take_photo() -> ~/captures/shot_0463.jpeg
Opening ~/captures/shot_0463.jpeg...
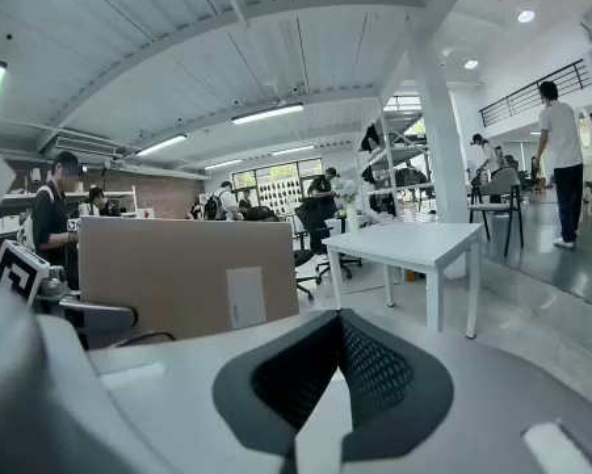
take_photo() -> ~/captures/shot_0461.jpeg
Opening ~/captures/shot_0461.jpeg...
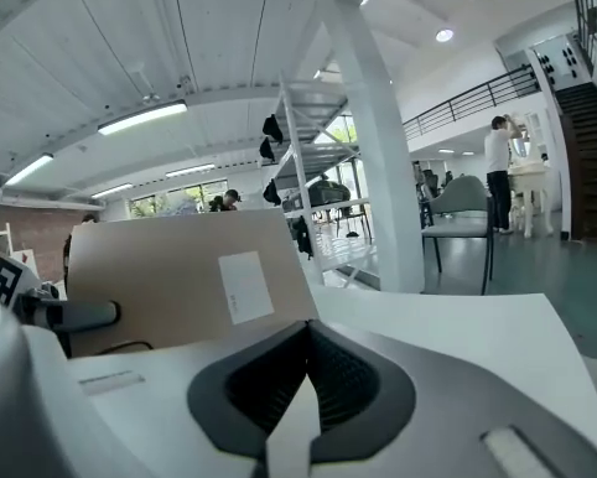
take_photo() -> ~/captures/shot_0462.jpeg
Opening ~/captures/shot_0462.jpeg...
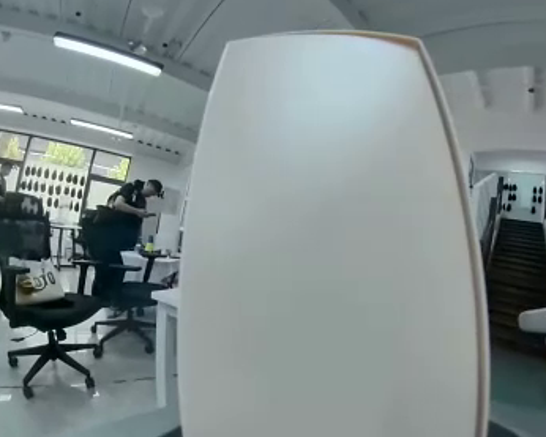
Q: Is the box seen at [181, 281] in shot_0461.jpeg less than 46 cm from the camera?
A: Yes.
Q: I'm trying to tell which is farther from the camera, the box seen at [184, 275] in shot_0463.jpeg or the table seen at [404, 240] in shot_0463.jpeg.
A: table
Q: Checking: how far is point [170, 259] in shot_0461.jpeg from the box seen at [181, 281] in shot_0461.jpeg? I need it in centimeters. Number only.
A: 3.3
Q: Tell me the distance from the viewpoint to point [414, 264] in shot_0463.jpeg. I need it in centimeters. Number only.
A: 68.5
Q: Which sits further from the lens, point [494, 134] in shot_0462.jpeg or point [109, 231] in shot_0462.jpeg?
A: point [494, 134] in shot_0462.jpeg
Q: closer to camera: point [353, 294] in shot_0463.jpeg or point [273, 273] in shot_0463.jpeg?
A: point [273, 273] in shot_0463.jpeg
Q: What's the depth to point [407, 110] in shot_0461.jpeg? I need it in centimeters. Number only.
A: 563.3
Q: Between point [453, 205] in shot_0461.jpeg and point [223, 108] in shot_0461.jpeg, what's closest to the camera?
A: point [453, 205] in shot_0461.jpeg
